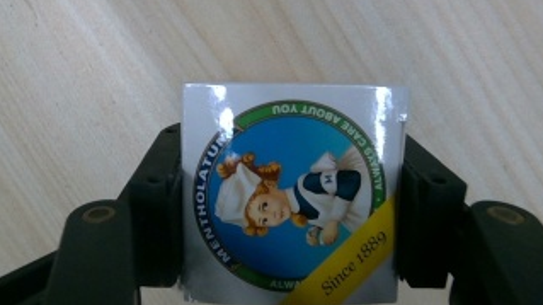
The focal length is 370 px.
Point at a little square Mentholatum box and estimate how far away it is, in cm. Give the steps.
Pixel: (291, 147)
Edge pixels: (184, 192), (393, 197)
Apparent size = sqrt((393 - 184)^2 + (197 - 192)^2) = 209 px
True size ≈ 4.5 cm
Depth = focal length * true size / apparent size = 370 * 4.5 / 209 = 8.0 cm
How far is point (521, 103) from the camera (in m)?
0.137
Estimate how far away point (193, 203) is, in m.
0.079
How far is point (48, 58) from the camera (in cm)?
13.6
